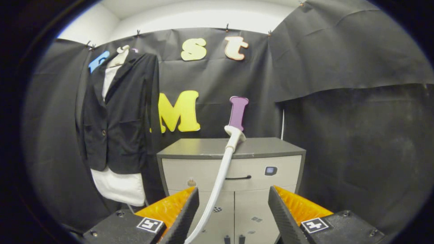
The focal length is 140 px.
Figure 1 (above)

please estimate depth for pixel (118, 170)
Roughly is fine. About 46 centimetres
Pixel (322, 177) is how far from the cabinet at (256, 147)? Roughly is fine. About 41 centimetres
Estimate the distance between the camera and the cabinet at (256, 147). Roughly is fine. About 53 centimetres
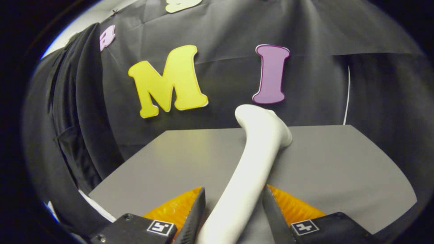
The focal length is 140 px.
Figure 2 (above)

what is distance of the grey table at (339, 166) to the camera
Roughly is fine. About 13 centimetres
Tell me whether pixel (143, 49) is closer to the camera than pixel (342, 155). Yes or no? No
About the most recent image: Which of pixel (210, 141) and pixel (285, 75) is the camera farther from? Pixel (285, 75)
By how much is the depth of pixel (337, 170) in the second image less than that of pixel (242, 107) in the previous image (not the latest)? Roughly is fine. 85 centimetres
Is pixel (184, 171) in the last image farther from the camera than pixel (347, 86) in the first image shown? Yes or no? No
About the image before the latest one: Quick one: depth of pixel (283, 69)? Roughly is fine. About 79 centimetres
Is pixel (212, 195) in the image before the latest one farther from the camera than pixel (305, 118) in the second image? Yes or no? No
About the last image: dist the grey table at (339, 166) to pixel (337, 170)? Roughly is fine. About 1 centimetre
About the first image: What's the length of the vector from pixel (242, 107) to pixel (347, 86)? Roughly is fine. About 70 centimetres
